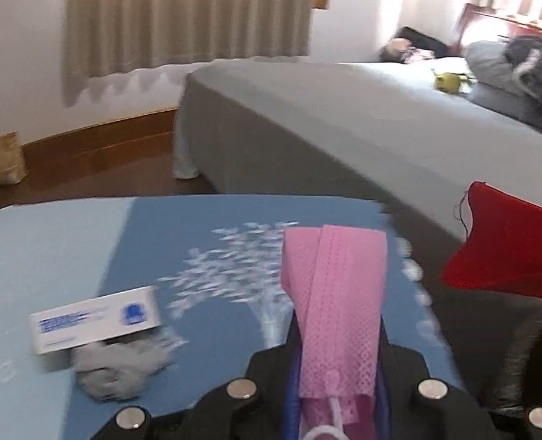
> What's the distance to the pink pleated disposable face mask at (334, 306) from the camera position? Reply in plain English.
Along the camera's viewing axis, the pink pleated disposable face mask at (334, 306) is 4.0 inches out.
> What's the distance to point (401, 73) from the camera position? Reply in plain English.
Along the camera's viewing axis, point (401, 73) is 70.9 inches out.
> What's the distance to the white-and-blue cardboard box at (93, 322) from the camera position? Reply in plain English.
Along the camera's viewing axis, the white-and-blue cardboard box at (93, 322) is 9.2 inches out.
> What's the distance to point (129, 191) from the camera position? Reply in plain English.
Along the camera's viewing axis, point (129, 191) is 62.9 inches out.
> What's the distance to point (185, 424) from the camera position? Reply in plain English.
Along the camera's viewing axis, point (185, 424) is 2.7 inches out.
